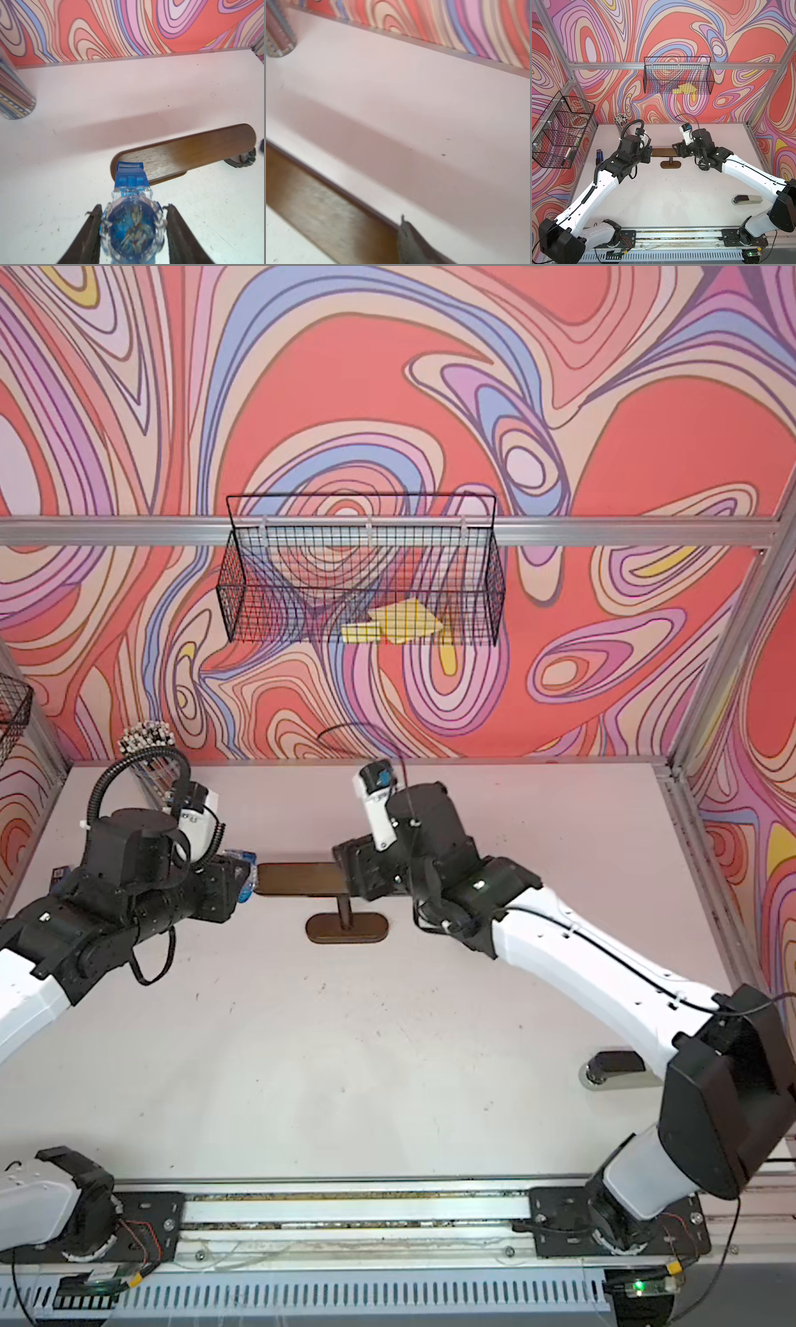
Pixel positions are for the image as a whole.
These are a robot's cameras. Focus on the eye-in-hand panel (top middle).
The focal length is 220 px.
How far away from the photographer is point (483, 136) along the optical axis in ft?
1.346

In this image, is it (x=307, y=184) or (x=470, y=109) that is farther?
(x=470, y=109)

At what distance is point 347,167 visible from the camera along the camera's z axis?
1.169ft

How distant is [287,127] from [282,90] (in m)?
0.086

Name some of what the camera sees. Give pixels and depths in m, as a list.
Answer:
- flat round-ended top bar (294, 184): 0.183 m

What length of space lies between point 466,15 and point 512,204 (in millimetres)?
307

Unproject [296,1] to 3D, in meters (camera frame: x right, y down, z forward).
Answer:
(-0.275, -0.341, 0.541)

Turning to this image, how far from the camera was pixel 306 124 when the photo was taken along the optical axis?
14.88 inches

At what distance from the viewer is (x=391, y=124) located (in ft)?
1.311

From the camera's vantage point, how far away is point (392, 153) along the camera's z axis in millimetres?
377

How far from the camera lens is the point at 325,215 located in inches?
7.02

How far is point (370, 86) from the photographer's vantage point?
430mm

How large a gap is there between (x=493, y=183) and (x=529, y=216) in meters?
0.049

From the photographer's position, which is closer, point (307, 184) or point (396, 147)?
point (307, 184)

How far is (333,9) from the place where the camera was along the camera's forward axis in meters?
0.528

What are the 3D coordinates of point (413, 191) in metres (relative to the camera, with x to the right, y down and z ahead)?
(0.018, 0.079, 0.356)

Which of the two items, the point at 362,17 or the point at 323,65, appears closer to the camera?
the point at 323,65

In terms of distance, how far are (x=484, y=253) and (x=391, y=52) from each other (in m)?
0.344
